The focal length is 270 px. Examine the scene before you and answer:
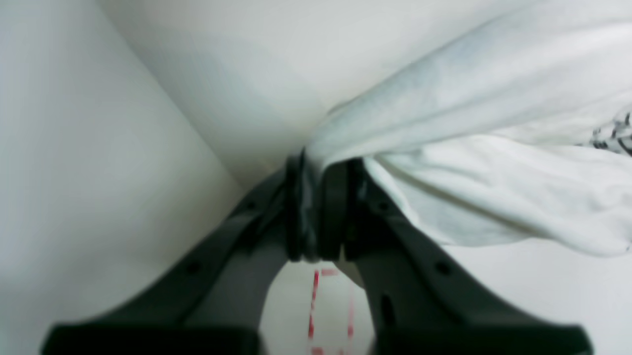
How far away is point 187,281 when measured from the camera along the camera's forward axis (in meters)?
0.059
